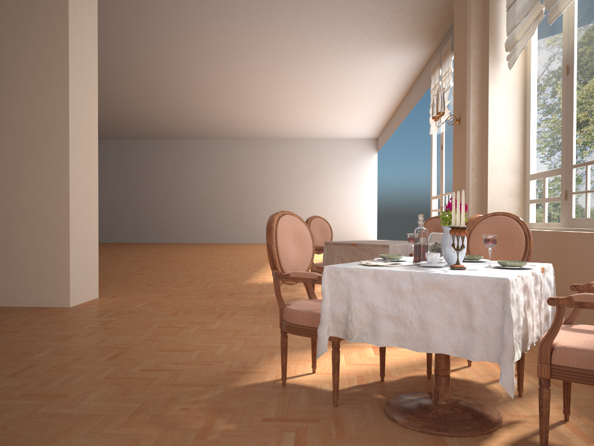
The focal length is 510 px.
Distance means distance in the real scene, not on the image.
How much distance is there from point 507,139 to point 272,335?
2.96 m

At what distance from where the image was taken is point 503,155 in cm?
497

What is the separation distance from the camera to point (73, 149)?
5.22 metres

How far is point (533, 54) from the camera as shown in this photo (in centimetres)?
479

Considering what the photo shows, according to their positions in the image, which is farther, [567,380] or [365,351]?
[365,351]

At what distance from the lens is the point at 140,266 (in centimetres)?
969

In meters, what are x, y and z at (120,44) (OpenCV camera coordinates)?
(-3.14, -3.29, 9.15)

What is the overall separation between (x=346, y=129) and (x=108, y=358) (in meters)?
15.2

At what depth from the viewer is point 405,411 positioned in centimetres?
229

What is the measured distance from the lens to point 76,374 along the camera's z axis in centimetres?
292

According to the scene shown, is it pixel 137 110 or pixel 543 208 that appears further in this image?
pixel 137 110

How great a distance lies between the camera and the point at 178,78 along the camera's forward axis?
37.2 feet

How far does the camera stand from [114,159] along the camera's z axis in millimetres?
20014

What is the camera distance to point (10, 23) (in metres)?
5.15

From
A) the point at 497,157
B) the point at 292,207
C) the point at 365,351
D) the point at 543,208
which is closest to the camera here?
the point at 365,351

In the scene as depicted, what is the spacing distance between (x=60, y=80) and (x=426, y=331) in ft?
15.3

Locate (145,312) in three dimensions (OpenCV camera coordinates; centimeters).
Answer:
(-145, 79, 491)

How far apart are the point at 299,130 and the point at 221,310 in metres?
13.5

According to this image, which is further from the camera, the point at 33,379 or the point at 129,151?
the point at 129,151

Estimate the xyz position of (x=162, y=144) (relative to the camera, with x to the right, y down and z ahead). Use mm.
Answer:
(-5199, -3286, 19916)

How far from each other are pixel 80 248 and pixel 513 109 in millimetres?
4577

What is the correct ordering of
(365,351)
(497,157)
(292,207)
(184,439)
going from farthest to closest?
(292,207) → (497,157) → (365,351) → (184,439)

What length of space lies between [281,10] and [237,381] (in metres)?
6.34
